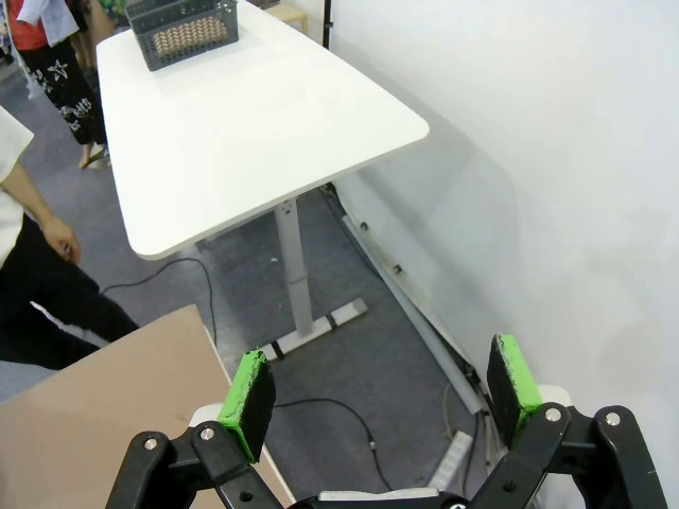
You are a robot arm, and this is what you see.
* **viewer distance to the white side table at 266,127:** 0.688 m
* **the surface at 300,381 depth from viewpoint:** 1.249 m
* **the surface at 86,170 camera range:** 1.910 m
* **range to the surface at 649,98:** 0.407 m
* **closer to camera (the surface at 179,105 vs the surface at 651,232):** the surface at 651,232
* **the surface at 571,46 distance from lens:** 0.496 m
